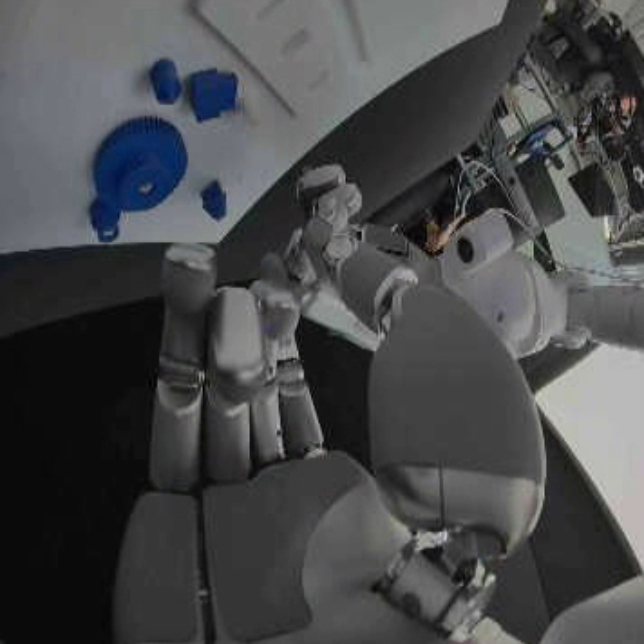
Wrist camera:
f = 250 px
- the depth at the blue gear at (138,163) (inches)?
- The depth is 4.0 in.
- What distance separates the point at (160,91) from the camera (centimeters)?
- Estimated at 8.0 cm.
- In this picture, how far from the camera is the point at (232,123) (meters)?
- Its depth is about 0.143 m.
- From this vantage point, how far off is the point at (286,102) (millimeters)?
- Roughly 147 mm from the viewpoint.
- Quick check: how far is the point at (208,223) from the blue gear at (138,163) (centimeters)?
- I'd say 13.3 cm.
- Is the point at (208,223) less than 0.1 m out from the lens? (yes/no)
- no
